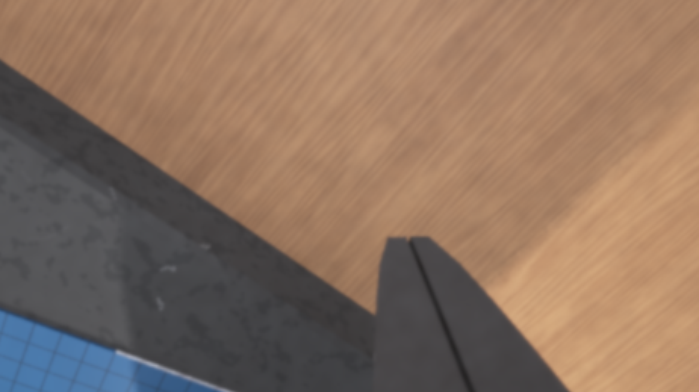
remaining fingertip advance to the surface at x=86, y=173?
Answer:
1.1 centimeters.
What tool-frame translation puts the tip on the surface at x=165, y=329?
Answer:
6.7 centimeters left, 3.1 centimeters down, 1.0 centimeters forward.
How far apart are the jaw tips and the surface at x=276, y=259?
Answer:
5.1 centimeters.
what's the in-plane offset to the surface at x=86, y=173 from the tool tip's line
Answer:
8.4 centimeters left, 1.8 centimeters up.
